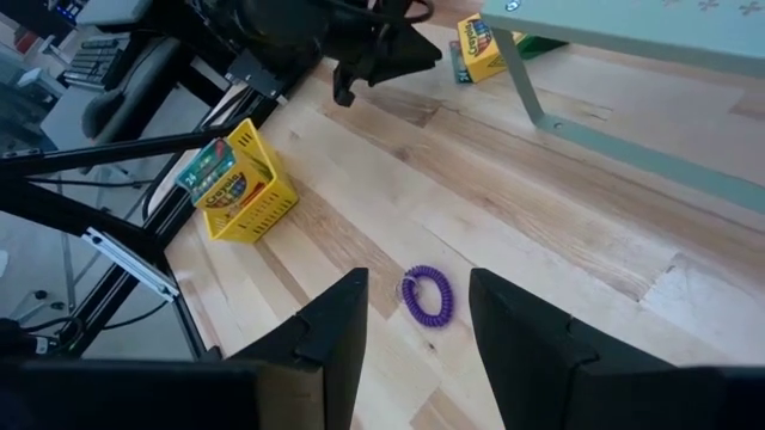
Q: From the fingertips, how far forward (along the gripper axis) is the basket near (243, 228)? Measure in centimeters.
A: 34.5 cm ahead.
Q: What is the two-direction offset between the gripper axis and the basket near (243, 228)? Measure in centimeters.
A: Move 18.3 cm to the left and 12.5 cm down.
